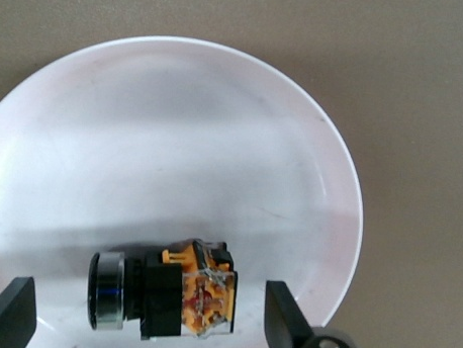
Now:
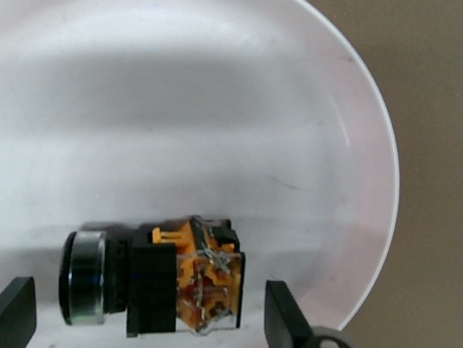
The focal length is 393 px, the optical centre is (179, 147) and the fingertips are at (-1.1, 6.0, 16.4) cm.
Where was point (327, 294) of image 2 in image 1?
[307, 304]
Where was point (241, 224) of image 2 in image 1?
[235, 244]
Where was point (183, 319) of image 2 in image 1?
[187, 325]
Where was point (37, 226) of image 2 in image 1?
[65, 245]
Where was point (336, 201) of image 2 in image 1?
[313, 227]
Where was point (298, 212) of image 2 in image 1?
[282, 236]
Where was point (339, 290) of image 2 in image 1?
[317, 300]
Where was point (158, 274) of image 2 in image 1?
[167, 289]
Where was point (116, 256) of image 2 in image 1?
[133, 273]
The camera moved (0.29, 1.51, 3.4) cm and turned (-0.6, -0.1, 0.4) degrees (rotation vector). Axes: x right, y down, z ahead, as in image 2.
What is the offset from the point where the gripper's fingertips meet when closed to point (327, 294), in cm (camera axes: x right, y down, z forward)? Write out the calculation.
Same point in image 1: (307, 304)
Lens distortion: small
Without the rotation = (307, 304) rotated by (0.6, 0.1, -0.4) degrees = (308, 298)
Disparity in x = 308 - 327 = -19 px
Pixels from centre = 308 - 179 = 129 px
Depth = (focal length * move right - pixels from centre * move ahead) / disparity = (393 * 0.29 - 129 * 3.4) / (-19) = (113.97 - 438.6) / (-19) = -324.63 / (-19) = 17.1 cm
Right of the camera = (x - centre x) * depth / focal length = (327 - 179) * 17.1 / 393 = 6.4 cm
Down from the camera = (y - centre y) * depth / focal length = (294 - 147) * 17.1 / 393 = 6.4 cm
Offset = (right, down, depth) - fingertips = (6.4, 6.4, 17.1) - (-1.1, 6.0, 16.4) = (7.5, 0.4, 0.7) cm
Between the fingers? no
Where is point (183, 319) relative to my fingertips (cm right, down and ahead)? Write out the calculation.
Same point in image 1: (187, 325)
Lens distortion: small
Without the rotation = (187, 325) rotated by (0.6, 0.1, -0.4) degrees = (189, 320)
Disparity in x = 189 - 183 = 6 px, too small to triangulate
Depth by eye ~ 14.4 cm
Right of the camera = (x - centre x) * depth / focal length = (183 - 179) * 14.4 / 393 = 0.1 cm
Down from the camera = (y - centre y) * depth / focal length = (319 - 147) * 14.4 / 393 = 6.3 cm
Offset = (right, down, depth) - fingertips = (0.1, 6.3, 14.4) - (-1.1, 6.0, 16.4) = (1.2, 0.3, -2.0) cm
Between the fingers? yes
